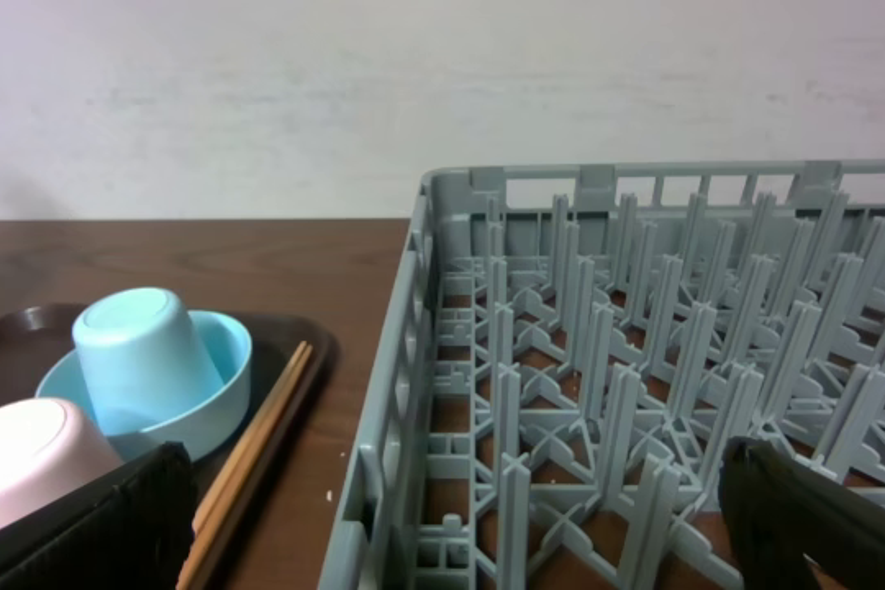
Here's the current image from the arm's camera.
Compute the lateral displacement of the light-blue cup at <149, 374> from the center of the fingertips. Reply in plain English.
0.168 m to the left to line up with the light-blue cup at <149, 374>.
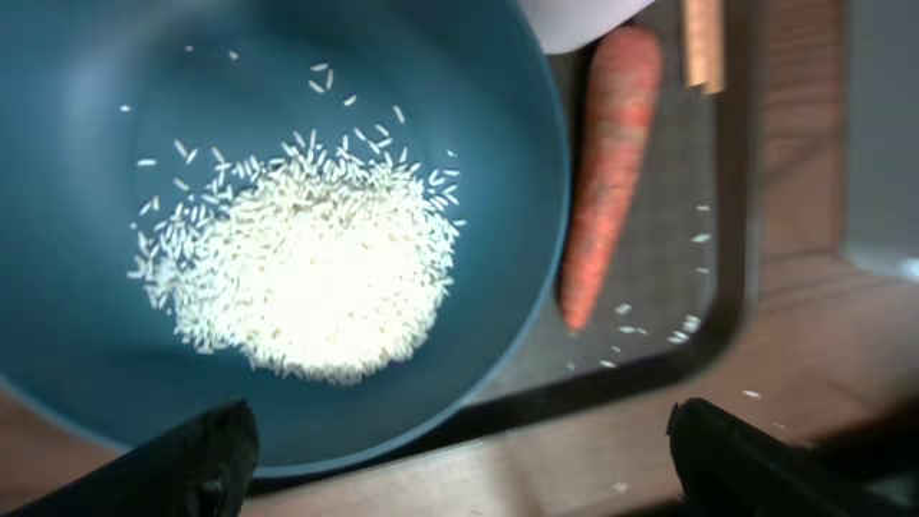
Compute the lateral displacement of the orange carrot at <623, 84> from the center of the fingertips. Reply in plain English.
0.063 m to the right to line up with the orange carrot.
